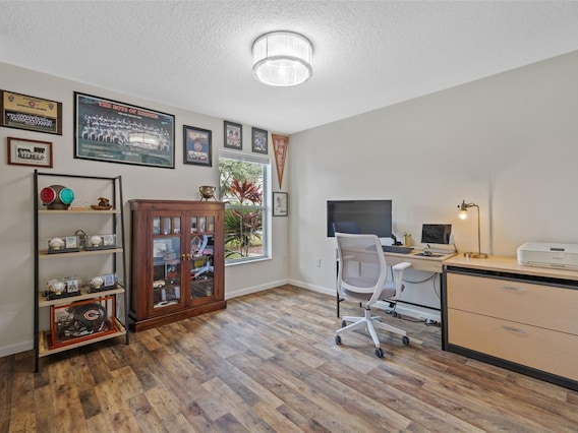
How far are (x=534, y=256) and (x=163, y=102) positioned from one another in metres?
3.80

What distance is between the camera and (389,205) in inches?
124

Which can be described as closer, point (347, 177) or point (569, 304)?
point (569, 304)

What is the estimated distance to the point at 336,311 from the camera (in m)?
3.34

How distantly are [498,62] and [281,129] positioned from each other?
2.72 meters

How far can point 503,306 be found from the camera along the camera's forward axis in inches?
82.1

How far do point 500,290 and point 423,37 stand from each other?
1.94 meters

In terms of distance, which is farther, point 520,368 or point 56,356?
point 56,356

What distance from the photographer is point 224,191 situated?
3977 mm

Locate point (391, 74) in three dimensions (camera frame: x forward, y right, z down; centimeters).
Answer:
(259, 94, -130)

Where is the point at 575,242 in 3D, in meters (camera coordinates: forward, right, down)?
(2.25, 2.29, 0.21)

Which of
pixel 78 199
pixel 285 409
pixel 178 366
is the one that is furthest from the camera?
pixel 78 199

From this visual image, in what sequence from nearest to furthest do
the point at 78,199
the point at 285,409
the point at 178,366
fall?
1. the point at 285,409
2. the point at 178,366
3. the point at 78,199

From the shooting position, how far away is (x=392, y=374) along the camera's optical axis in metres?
2.05

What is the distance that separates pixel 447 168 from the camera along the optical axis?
2.95 meters

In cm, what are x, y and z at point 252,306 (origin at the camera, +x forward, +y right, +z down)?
(356, -45, 113)

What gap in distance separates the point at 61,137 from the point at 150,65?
1110 millimetres

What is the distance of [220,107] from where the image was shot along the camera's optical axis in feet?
11.1

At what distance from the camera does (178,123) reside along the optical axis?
3.43m

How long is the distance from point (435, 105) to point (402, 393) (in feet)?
9.03

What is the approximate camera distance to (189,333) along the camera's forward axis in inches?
109

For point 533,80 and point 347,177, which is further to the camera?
point 347,177

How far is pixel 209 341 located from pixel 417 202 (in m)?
2.59
